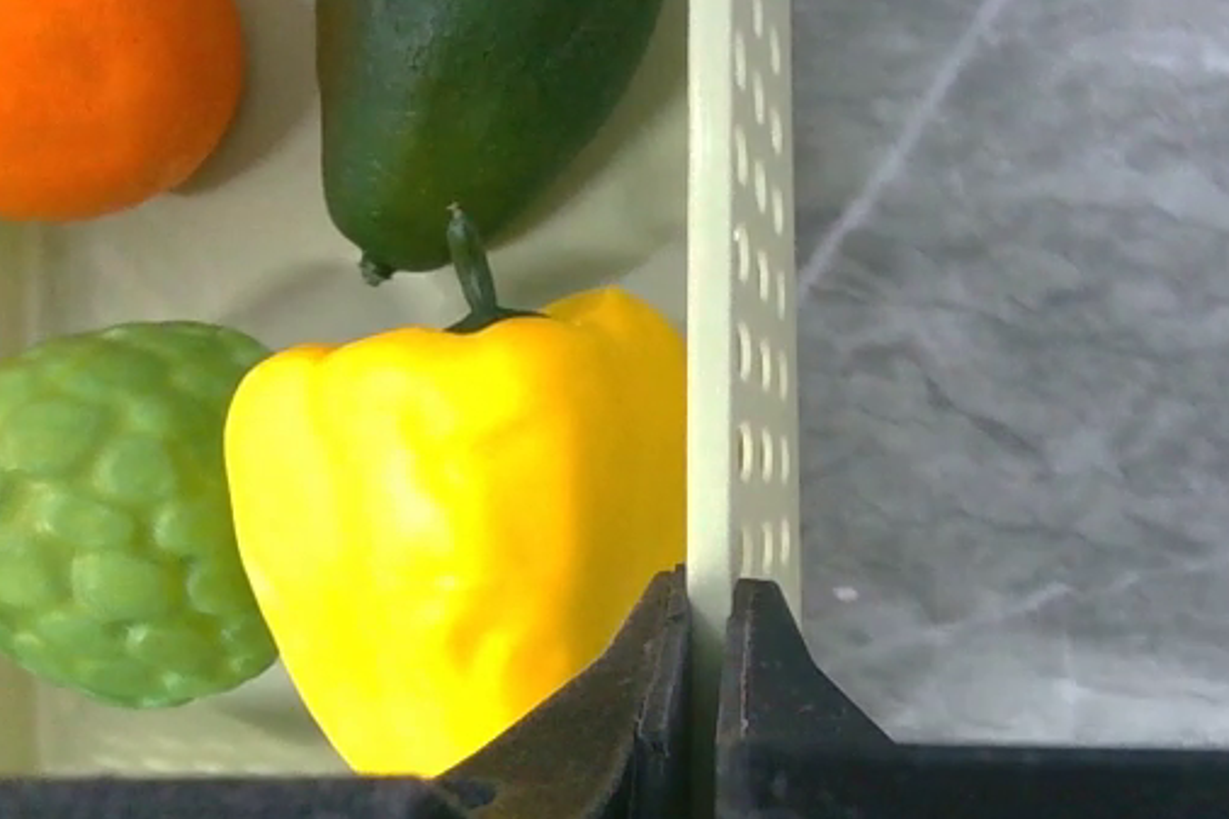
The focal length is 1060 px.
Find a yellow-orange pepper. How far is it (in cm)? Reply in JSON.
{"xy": [455, 460], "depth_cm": 14.9}
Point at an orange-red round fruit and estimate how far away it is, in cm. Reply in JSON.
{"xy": [13, 37], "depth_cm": 18.2}
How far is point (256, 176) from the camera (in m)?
0.241
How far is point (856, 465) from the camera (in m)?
0.230
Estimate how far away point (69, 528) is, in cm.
17.9
